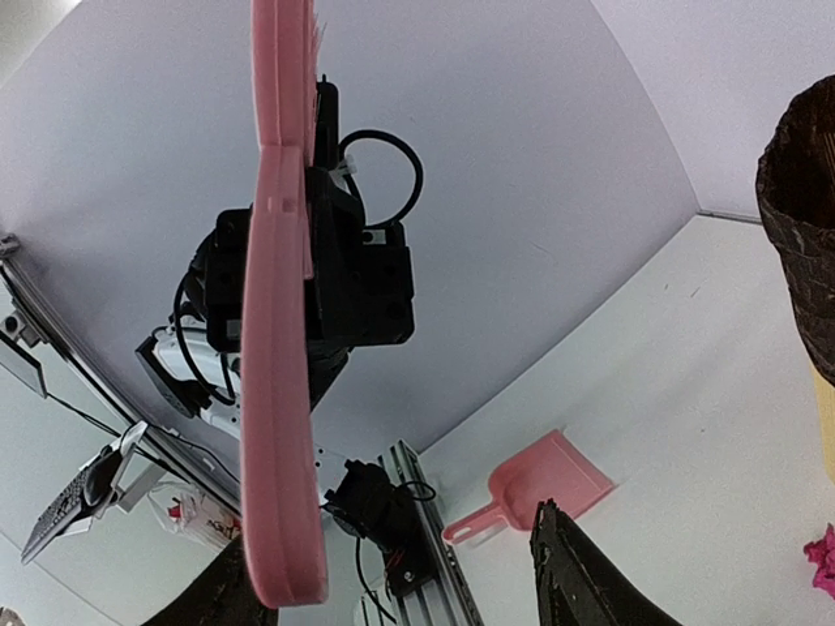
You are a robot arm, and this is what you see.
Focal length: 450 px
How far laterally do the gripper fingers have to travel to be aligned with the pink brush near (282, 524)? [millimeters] 17 left
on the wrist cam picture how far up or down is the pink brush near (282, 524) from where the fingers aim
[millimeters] 37 up
